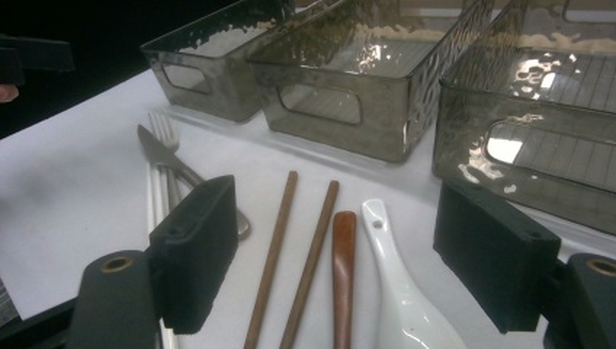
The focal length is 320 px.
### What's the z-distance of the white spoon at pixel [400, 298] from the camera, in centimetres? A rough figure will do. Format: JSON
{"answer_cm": 18}

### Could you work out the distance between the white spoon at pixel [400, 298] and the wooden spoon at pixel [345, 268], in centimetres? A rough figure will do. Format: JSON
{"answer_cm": 3}

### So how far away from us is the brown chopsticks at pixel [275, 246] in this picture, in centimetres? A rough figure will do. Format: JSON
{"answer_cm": 22}

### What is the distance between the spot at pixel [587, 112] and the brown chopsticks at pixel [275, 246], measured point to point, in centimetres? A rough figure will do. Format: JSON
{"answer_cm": 19}

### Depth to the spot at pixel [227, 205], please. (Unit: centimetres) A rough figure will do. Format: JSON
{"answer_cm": 9}

